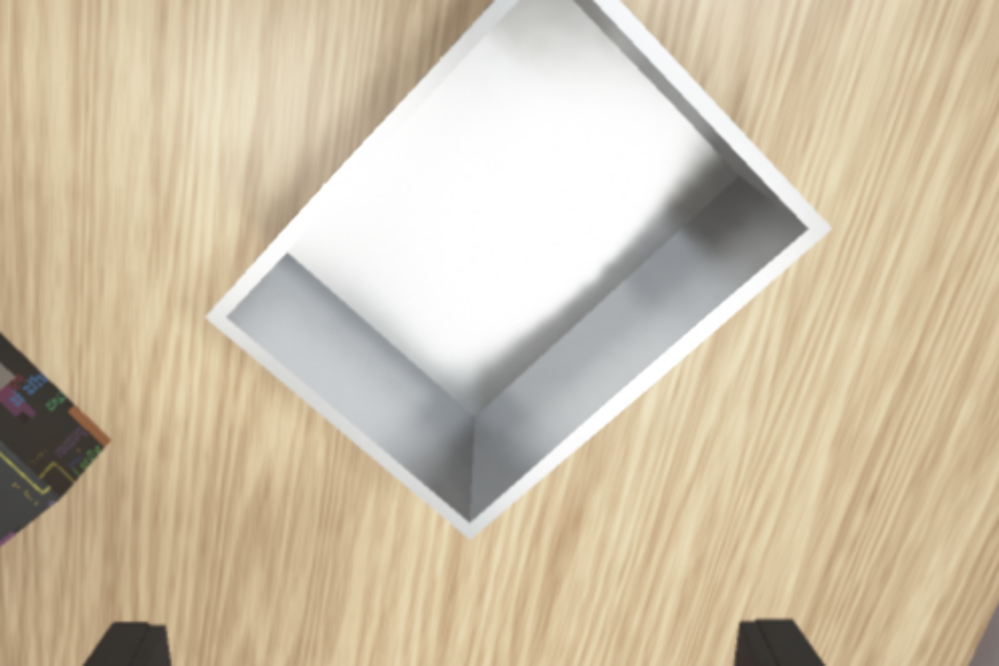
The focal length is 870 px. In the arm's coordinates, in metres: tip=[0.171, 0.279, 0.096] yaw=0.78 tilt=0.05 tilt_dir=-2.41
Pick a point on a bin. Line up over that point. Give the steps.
Bin: pixel (517, 247)
Where the gripper would land: (480, 239)
Gap right in the picture ≈ 0.013 m
Gap up in the picture ≈ -0.003 m
Picture right, in the arm's axes = (cos(yaw), sin(yaw)) = (cos(0.78), sin(0.78)) = (0.711, 0.703)
Picture up, in the arm's axes = (-sin(yaw), cos(yaw)) = (-0.703, 0.711)
Move = gap right × picture right + gap up × picture up = 0.013 × (0.711, 0.703) + (-0.003) × (-0.703, 0.711) = (0.011, 0.007) m
Target = tip + move = (0.171, 0.279) + (0.011, 0.007) = (0.182, 0.286) m
Distance to move = √(0.011² + 0.007²) = 0.013 m
Already lined up (within 0.02 m)? 0.013 < 0.02, so yes
